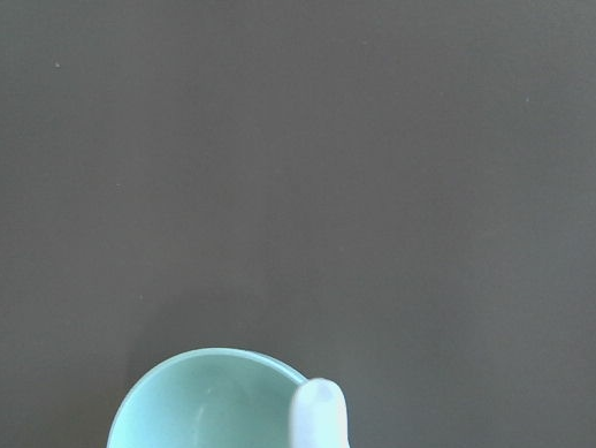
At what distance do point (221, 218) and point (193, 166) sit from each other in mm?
38

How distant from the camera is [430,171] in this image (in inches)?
11.78

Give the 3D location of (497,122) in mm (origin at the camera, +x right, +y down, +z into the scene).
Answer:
(107, -54, 293)

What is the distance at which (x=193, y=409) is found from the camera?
0.30 metres

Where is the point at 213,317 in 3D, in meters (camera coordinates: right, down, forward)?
(-0.052, 0.058, 0.325)

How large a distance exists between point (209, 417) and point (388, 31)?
24.6 centimetres

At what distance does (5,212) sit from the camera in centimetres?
36.5

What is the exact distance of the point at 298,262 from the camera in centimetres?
31.4

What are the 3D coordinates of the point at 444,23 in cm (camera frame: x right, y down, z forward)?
(8.1, -11.1, 30.1)

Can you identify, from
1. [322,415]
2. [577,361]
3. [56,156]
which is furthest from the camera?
[56,156]

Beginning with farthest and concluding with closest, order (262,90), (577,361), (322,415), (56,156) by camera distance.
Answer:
(56,156)
(262,90)
(577,361)
(322,415)

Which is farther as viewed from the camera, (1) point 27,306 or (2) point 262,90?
(1) point 27,306

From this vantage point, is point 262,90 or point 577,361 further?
point 262,90

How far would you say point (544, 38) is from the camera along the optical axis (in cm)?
28.9

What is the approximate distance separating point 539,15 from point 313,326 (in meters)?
0.21

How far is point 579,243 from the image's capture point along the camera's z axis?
281 millimetres

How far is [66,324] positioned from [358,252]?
0.20 metres

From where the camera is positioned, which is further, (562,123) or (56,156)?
(56,156)

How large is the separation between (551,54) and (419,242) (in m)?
0.12

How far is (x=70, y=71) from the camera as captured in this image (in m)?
0.36

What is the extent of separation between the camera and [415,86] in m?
0.30

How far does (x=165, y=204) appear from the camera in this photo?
336 mm

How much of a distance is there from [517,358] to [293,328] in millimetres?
122
